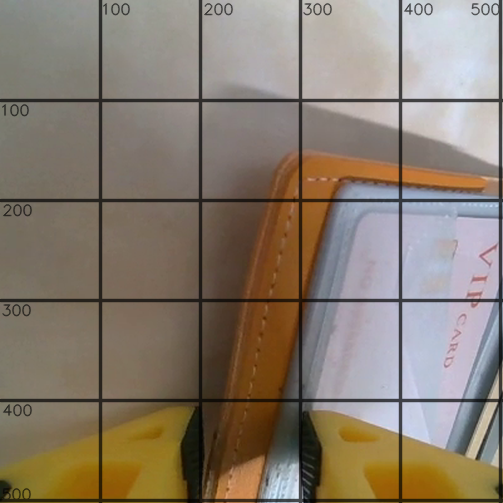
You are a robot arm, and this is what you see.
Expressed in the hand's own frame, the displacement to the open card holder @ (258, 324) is 0.0 in right, 1.0 in up and 0.0 in back.
